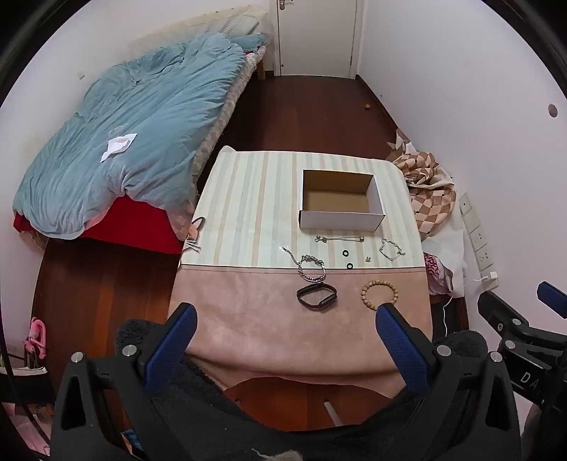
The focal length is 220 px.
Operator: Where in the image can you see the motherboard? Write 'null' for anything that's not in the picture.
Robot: null
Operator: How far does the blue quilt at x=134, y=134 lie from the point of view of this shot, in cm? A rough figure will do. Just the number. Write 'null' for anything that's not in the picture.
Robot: 45
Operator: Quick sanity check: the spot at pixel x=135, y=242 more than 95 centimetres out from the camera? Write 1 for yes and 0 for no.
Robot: 0
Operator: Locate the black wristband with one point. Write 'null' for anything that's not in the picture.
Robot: x=316, y=296
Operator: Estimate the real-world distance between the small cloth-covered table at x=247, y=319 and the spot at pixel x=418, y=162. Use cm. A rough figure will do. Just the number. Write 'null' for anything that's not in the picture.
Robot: 95
